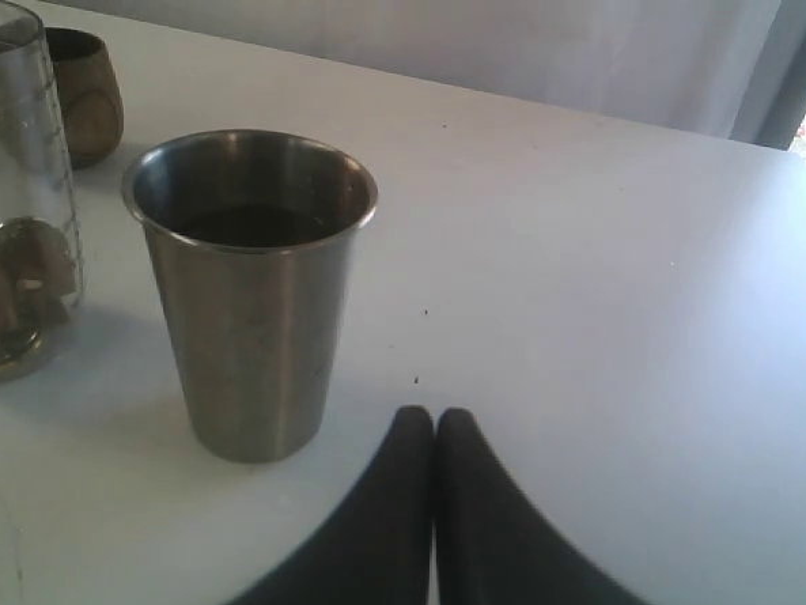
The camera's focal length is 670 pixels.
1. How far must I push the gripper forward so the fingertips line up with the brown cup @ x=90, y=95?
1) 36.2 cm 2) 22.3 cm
1
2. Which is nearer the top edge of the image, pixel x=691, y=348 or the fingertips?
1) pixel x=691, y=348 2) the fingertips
1
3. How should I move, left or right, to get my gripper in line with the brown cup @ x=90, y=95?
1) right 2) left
2
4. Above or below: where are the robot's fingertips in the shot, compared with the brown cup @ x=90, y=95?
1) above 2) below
2
